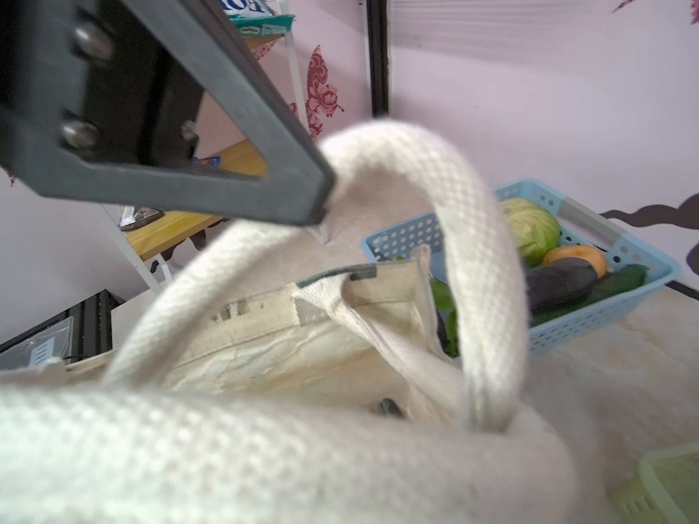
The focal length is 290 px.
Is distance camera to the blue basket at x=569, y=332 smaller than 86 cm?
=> Yes.
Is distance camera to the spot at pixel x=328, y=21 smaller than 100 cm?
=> Yes.
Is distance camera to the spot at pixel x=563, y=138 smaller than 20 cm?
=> No.
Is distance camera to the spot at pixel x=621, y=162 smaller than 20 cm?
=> No.
